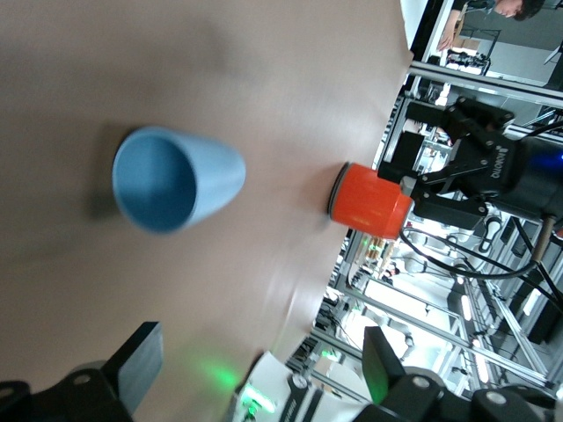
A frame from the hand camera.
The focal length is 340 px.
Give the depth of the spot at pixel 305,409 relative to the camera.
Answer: Around 78.2 centimetres.
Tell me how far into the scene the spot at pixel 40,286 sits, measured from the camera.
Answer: Its depth is about 23.7 centimetres.
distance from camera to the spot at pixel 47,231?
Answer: 22.7 centimetres, roughly.
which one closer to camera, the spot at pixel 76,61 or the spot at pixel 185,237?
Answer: Closer: the spot at pixel 76,61
